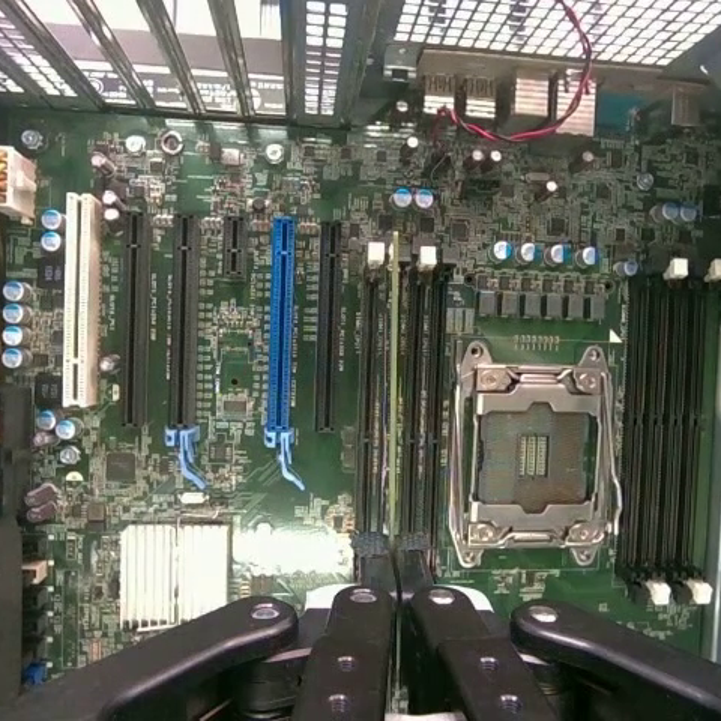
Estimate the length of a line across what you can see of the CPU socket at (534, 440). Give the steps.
True size ~ 8.3 cm
Edge pixels: (534, 365), (534, 547)
Apparent size = 547 - 365 = 182 px
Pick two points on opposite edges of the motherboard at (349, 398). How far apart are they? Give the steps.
True size ~ 30.6 cm
Edge pixels: (34, 393), (711, 404)
Apparent size = sqrt((711 - 34)**2 + (404 - 393)**2) = 677 px
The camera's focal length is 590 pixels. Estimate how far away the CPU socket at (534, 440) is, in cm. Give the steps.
Distance from the camera = focal length * true size / apparent size = 590 * 8.3 / 182 = 26.9 cm
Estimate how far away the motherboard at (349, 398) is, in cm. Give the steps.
Distance from the camera = focal length * true size / apparent size = 590 * 30.6 / 677 = 26.7 cm
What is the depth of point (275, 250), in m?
0.25
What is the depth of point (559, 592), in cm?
27.8
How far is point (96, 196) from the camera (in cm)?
24.9
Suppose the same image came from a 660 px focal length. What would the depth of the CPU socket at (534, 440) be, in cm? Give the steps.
Distance from the camera = focal length * true size / apparent size = 660 * 8.3 / 182 = 30.1 cm
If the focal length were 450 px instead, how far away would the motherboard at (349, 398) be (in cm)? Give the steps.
Distance from the camera = focal length * true size / apparent size = 450 * 30.6 / 677 = 20.3 cm
